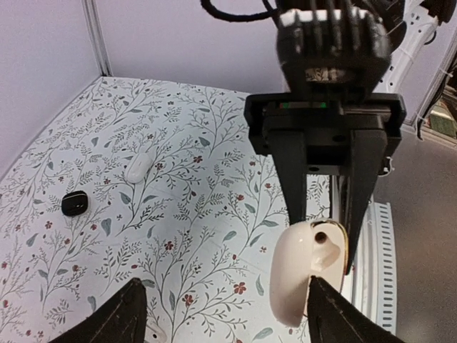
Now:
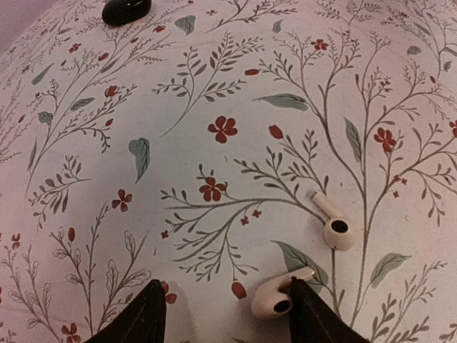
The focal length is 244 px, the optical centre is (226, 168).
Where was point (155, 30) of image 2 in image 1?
[91, 227]
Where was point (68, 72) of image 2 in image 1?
[49, 246]
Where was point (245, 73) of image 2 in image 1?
[131, 267]
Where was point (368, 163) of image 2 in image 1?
[177, 311]
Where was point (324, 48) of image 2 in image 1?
[170, 248]
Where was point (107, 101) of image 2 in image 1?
[74, 274]
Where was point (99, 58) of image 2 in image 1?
[65, 242]
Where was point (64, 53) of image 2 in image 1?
[42, 227]
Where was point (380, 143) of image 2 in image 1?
[185, 302]
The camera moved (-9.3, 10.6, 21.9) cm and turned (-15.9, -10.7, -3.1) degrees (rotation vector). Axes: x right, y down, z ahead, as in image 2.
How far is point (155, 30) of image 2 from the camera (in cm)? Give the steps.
Match in image 1: (91, 227)
Lens distortion: too large to triangulate
Depth by eye ≈ 18.8 cm
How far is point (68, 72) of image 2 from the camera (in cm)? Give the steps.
Match in image 1: (49, 246)
Lens distortion: too large to triangulate
Depth by eye ≈ 18.2 cm
